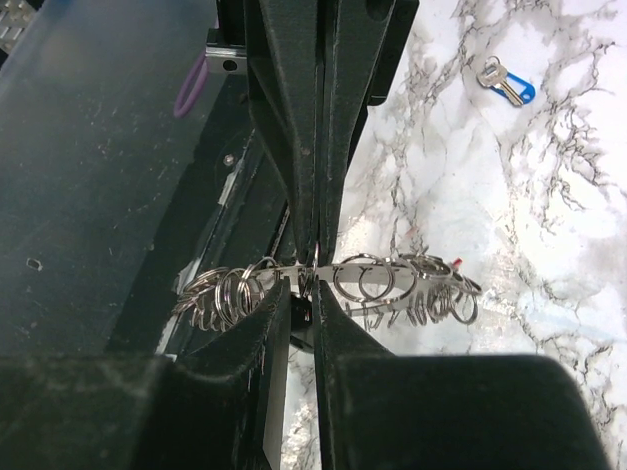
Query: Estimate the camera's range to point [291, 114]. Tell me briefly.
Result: From the lens, point [291, 114] is about 117 mm away.
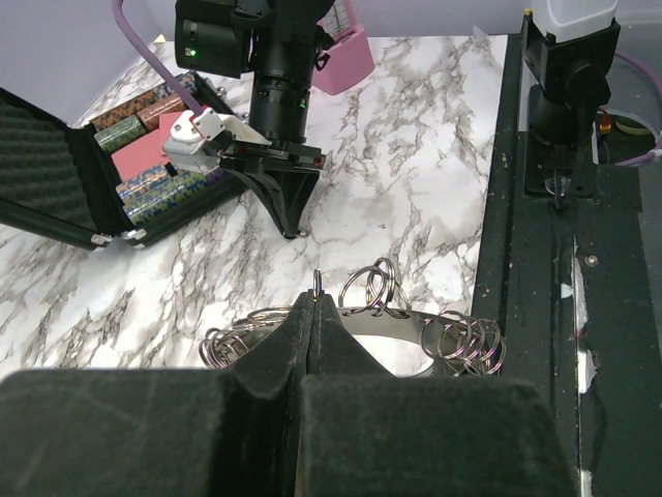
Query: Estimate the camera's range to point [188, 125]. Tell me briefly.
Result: From the lens, point [188, 125] is about 327 mm away.
